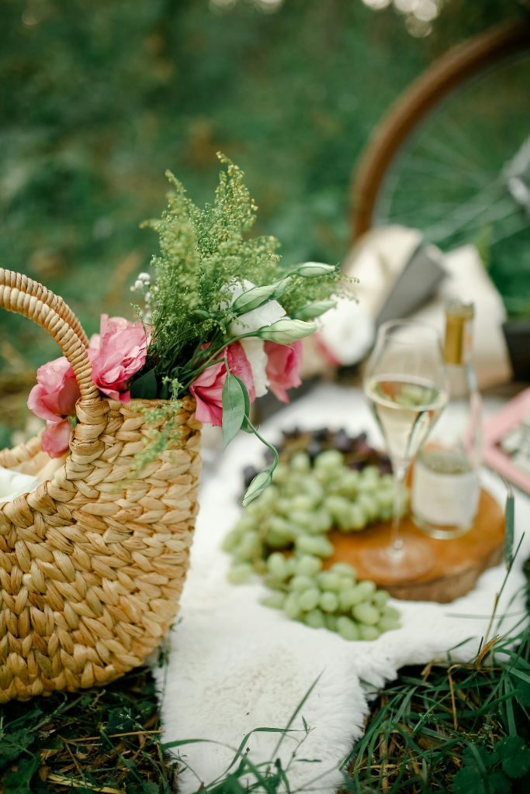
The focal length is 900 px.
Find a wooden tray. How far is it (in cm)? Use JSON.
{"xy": [446, 554], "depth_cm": 81.6}
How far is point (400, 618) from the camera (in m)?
0.77
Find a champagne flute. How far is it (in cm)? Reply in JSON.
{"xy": [403, 429], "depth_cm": 75.4}
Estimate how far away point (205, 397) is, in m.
0.64
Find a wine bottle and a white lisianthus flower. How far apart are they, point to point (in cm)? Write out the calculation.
Wine bottle: at (452, 441), depth ≈ 85.3 cm
White lisianthus flower: at (254, 342), depth ≈ 64.6 cm
Difference in the image plane ≈ 20.3 cm
Depth difference = 85.3 − 64.6 = 20.7 cm
Total distance = √(difference in the image plane² + depth difference²) = √(20.3² + 20.7²) = 29.0 cm
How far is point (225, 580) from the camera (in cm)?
81.7
